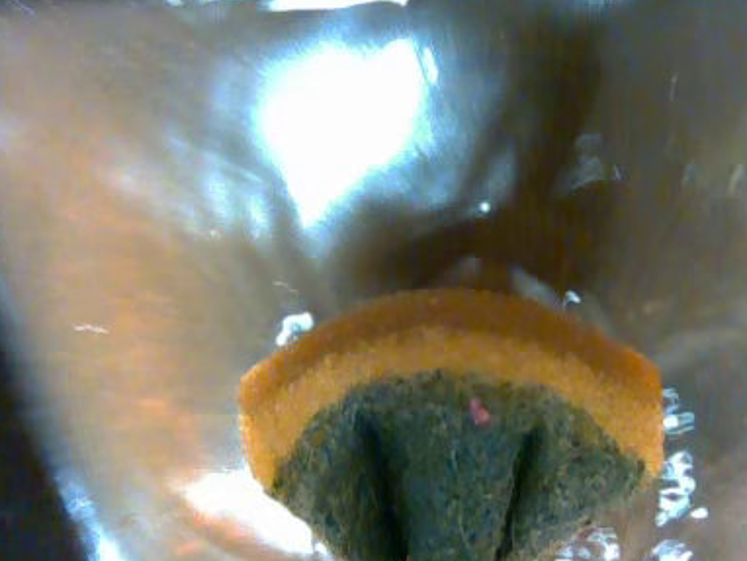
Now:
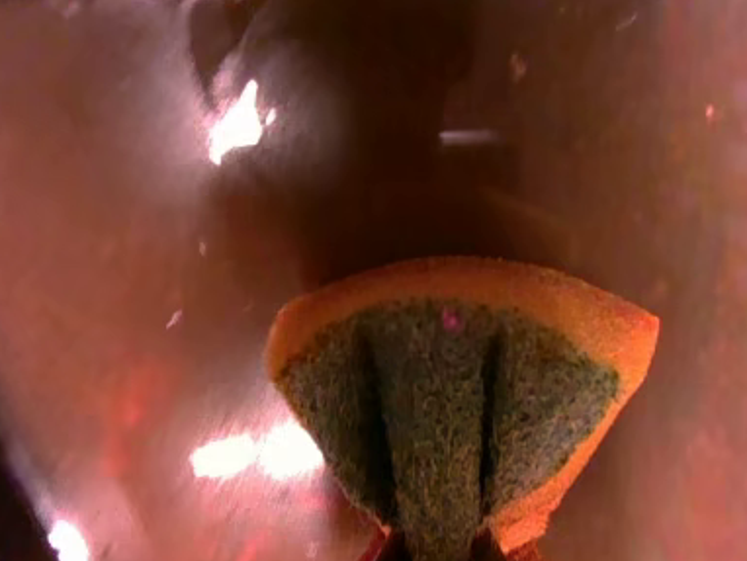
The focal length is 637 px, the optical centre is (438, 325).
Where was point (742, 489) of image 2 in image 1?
[744, 535]
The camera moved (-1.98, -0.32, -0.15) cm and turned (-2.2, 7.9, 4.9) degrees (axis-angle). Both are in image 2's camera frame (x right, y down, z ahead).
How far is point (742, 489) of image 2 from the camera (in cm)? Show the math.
Match in image 1: (744, 535)
Lens distortion: small
Without the rotation = (744, 535) rotated by (2.2, -7.9, -4.9) degrees = (654, 476)
Disparity in x = 654 - 742 = -88 px
Pixels from centre = 654 - 438 = 216 px
Depth = (focal length * move right - pixels from centre * move ahead) / disparity = (637 * (-1.98) - 216 * (-0.15)) / (-88) = (-1261.26 - (-32.4)) / (-88) = -1228.86 / (-88) = 14.0 cm
